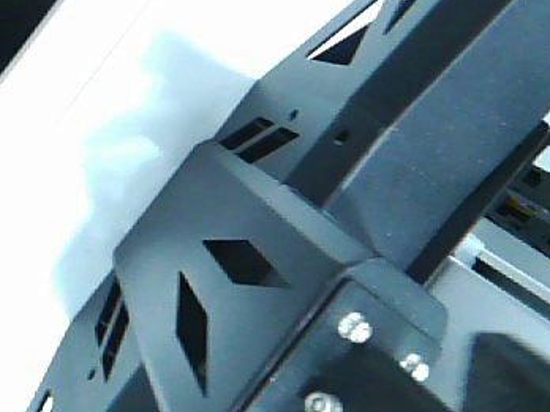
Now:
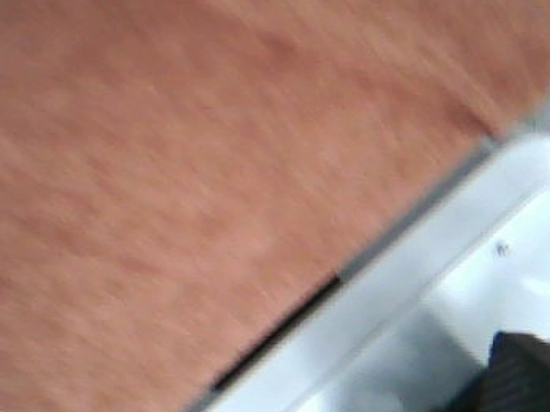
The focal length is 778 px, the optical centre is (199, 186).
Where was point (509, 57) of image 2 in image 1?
out of view
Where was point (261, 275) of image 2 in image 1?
out of view
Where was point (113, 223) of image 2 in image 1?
out of view
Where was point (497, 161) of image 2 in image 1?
out of view
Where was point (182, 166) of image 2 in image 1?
out of view
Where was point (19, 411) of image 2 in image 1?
out of view
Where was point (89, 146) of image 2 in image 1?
out of view
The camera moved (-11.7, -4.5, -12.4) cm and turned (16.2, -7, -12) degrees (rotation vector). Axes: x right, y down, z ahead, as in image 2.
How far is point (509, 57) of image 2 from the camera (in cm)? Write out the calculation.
Same point in image 1: out of view, so can't triangulate
Estimated depth ≈ 28.9 cm
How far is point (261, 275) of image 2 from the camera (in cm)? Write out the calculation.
Same point in image 1: out of view, so can't triangulate
Estimated depth ≈ 28.4 cm
